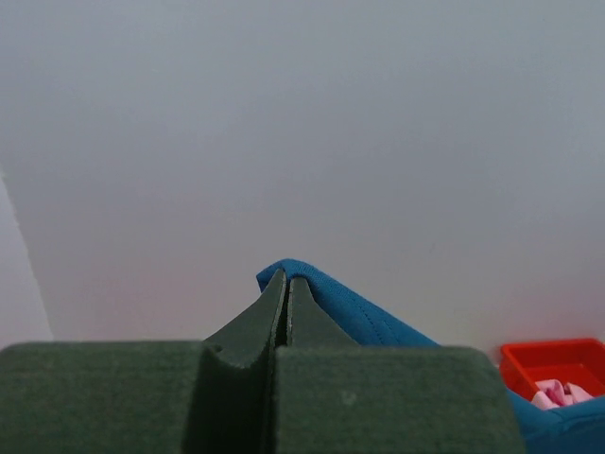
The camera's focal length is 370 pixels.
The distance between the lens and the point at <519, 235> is 69 centimeters.
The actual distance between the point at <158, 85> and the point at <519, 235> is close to 66 centimeters.
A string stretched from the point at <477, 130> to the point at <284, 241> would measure 35 centimeters.
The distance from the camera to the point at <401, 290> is 72 centimeters.
